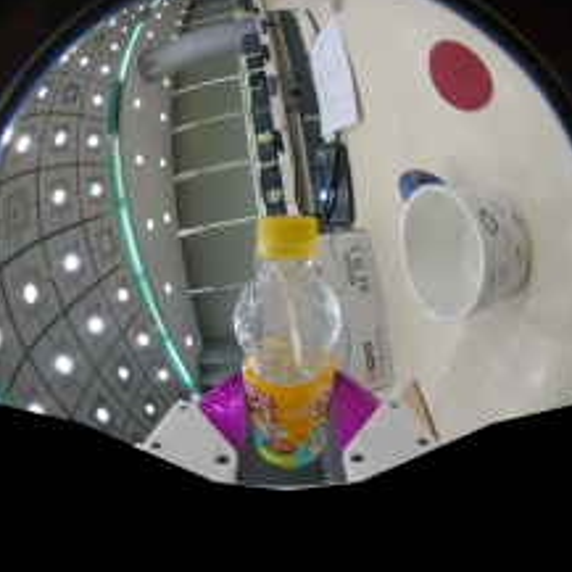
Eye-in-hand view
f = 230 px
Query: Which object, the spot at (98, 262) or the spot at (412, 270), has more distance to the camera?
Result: spot at (98, 262)
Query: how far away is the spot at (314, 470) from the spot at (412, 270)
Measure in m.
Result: 3.35
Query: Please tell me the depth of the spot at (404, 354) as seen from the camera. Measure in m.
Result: 0.34
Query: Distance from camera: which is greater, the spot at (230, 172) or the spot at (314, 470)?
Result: spot at (230, 172)
